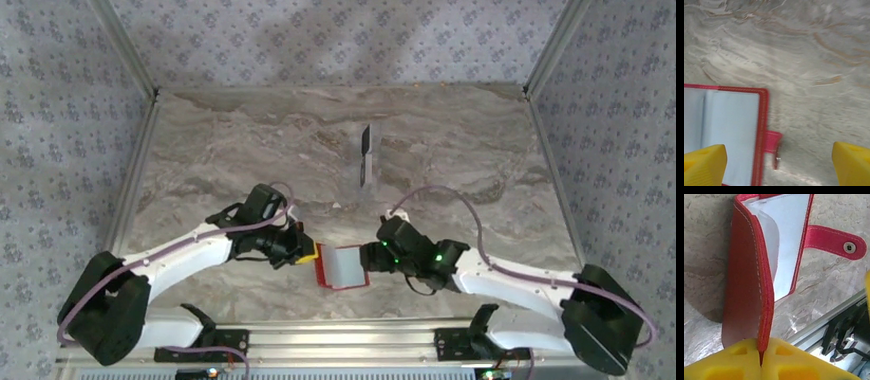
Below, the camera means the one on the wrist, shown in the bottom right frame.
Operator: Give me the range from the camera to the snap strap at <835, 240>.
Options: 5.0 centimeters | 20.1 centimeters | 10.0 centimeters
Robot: 20.1 centimeters
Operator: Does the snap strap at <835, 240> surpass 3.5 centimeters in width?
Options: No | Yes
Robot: No
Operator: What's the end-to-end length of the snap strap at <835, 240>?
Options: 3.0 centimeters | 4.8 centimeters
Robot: 4.8 centimeters
